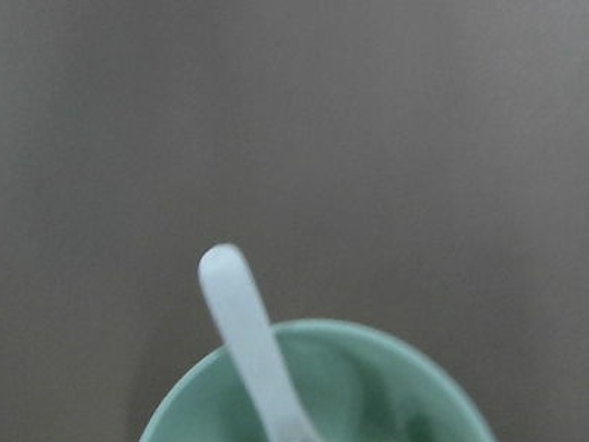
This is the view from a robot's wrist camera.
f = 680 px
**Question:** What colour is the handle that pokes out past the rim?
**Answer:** white

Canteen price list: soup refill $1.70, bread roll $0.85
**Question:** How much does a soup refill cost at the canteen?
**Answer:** A soup refill costs $1.70.

**Question:** Which is at a greater distance from the camera, the spoon at pixel 254,349 or pixel 483,268?
**Answer:** Pixel 483,268

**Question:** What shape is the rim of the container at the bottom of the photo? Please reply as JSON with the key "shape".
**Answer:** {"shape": "round"}

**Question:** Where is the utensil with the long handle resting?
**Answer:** The utensil is resting in the bowl, with its handle sticking out over the rim.

**Question:** What's the distance from my viewpoint to pixel 254,22?
**Answer:** Approx. 335 millimetres

